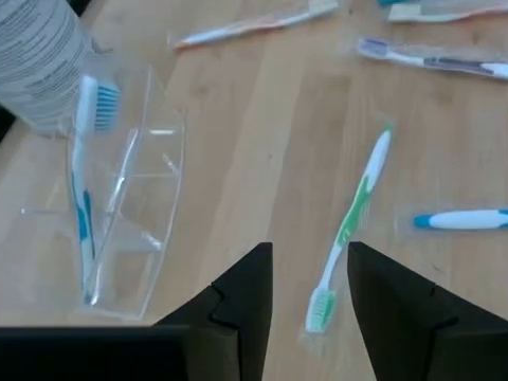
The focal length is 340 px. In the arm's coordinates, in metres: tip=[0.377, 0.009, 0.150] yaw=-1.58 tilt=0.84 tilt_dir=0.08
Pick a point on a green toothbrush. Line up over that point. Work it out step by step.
Green toothbrush: pixel (350, 227)
Spot straight below the gripper: (312, 321)
Gap right in the picture ~ 0.033 m
Gap up in the picture ~ 0.069 m
Picture right, in the arm's axes = (cos(yaw), sin(yaw)) = (cos(-1.58), sin(-1.58)) = (-0.009, -1.000)
Picture up, in the arm's axes = (-sin(yaw), cos(yaw)) = (1.000, -0.009)
Move = gap right * picture right + gap up * picture up = 0.033 * (-0.009, -1.000) + 0.069 * (1.000, -0.009) = (0.069, -0.034) m
Goal = tip + move = (0.377, 0.009) + (0.069, -0.034) = (0.446, -0.025) m
Length of the move = sqrt(0.069**2 + (-0.034)**2) = 0.077 m
Lined up to begin with (within 0.02 m)? 0.077 >= 0.02, so no
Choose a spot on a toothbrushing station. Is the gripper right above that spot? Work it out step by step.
Toothbrushing station: pixel (131, 227)
Spot straight below the gripper: (312, 321)
Gap right in the picture ~ -0.151 m
Gap up in the picture ~ 0.079 m
Picture right, in the arm's axes = (cos(yaw), sin(yaw)) = (cos(-1.58), sin(-1.58)) = (-0.009, -1.000)
Picture up, in the arm's axes = (-sin(yaw), cos(yaw)) = (1.000, -0.009)
Move = gap right * picture right + gap up * picture up = -0.151 * (-0.009, -1.000) + 0.079 * (1.000, -0.009) = (0.080, 0.150) m
Goal = tip + move = (0.377, 0.009) + (0.080, 0.150) = (0.457, 0.159) m
Length of the move = sqrt(0.080**2 + 0.150**2) = 0.170 m
Lined up (within 0.02 m)? 0.170 >= 0.02, so no
